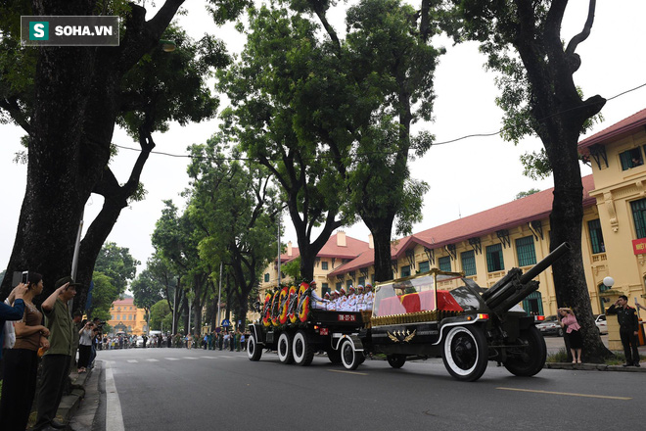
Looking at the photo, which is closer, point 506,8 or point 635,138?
point 506,8

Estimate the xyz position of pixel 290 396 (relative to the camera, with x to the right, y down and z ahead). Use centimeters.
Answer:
(-54, 295, 748)

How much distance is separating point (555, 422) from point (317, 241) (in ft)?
55.7

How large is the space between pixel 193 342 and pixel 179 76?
3791 cm

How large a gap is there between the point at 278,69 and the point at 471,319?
1433 cm

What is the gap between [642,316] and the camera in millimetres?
22797

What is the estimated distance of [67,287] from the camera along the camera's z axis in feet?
18.7

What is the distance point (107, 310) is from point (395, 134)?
67780 mm

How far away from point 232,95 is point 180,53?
8837 millimetres

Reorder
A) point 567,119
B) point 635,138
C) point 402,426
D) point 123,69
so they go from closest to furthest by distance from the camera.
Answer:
point 402,426 < point 123,69 < point 567,119 < point 635,138

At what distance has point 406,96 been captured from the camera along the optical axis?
62.0 feet

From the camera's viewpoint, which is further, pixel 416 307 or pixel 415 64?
pixel 415 64

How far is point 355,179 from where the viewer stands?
16984 mm

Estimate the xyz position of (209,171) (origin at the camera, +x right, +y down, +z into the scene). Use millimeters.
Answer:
(-8410, -3240, 34062)

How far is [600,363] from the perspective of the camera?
1166cm

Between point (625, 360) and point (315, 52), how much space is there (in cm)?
1507

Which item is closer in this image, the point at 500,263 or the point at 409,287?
the point at 409,287

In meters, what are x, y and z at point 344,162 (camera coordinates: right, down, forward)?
(0.81, -2.05, 17.59)

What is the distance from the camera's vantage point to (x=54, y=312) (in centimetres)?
586

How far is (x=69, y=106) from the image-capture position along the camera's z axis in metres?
6.84

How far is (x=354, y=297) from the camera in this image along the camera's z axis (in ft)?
46.3

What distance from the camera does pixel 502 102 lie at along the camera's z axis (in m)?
16.2

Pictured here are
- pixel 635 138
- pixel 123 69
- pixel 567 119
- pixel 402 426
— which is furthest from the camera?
pixel 635 138
